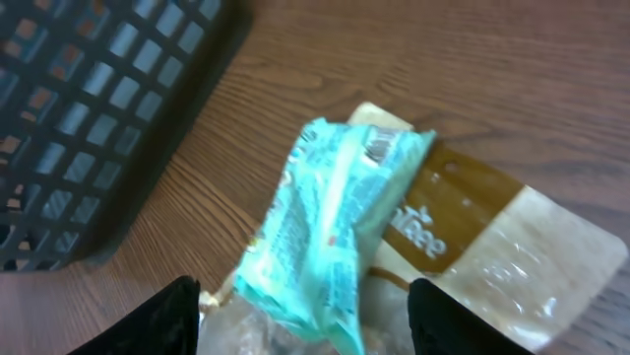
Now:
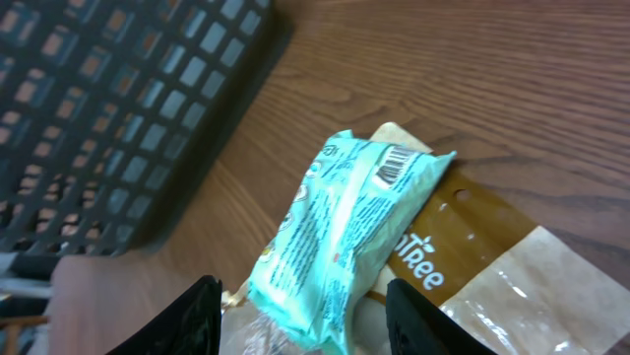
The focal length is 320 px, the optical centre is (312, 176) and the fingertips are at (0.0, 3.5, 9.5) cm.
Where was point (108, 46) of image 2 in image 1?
[43, 22]
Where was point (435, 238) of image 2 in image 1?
[430, 208]
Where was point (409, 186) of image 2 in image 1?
[399, 162]
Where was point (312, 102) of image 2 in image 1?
[281, 89]
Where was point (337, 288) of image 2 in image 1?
[340, 270]
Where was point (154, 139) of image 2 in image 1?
[102, 131]
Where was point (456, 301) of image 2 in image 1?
[461, 263]
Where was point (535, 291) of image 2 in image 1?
[532, 244]
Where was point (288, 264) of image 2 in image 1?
[282, 252]
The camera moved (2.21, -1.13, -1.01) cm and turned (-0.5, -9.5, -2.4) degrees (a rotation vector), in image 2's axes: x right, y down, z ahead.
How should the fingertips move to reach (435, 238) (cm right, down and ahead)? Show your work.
Same point in image 1: (430, 208)
Lens distortion: small
Corrected for the turn = (430, 208) rotated by (0.5, 9.5, 2.4) degrees = (493, 214)
Parallax in x = 493 - 435 = 58 px
Pixels from centre = 493 - 312 = 181 px
Depth = (focal length × move right - pixels from centre × move ahead) / parallax = (320 × 2.21 - 181 × (-1.01)) / 58 = (707.2 - (-182.81)) / 58 = 890.01 / 58 = 15.3 cm
Right of the camera = (x - centre x) × depth / focal length = (435 - 312) × 15.3 / 320 = 5.9 cm
Down from the camera = (y - centre y) × depth / focal length = (238 - 176) × 15.3 / 320 = 3.0 cm
Offset = (right, down, depth) - fingertips = (5.9, 3.0, 15.3) - (0.0, 3.5, 9.5) = (5.9, -0.5, 5.8) cm
Is that point where the fingertips would close? no
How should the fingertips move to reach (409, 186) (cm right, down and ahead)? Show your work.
Same point in image 1: (399, 162)
Lens distortion: small
Corrected for the turn = (399, 162) rotated by (0.5, 9.5, 2.4) degrees = (460, 163)
Parallax in x = 460 - 409 = 51 px
Pixels from centre = 460 - 312 = 148 px
Depth = (focal length × move right - pixels from centre × move ahead) / parallax = (320 × 2.21 - 148 × (-1.01)) / 51 = (707.2 - (-149.48)) / 51 = 856.68 / 51 = 16.8 cm
Right of the camera = (x - centre x) × depth / focal length = (409 - 312) × 16.8 / 320 = 5.1 cm
Down from the camera = (y - centre y) × depth / focal length = (186 - 176) × 16.8 / 320 = 0.5 cm
Offset = (right, down, depth) - fingertips = (5.1, 0.5, 16.8) - (0.0, 3.5, 9.5) = (5.1, -3.0, 7.3) cm
Is that point where the fingertips would close? no
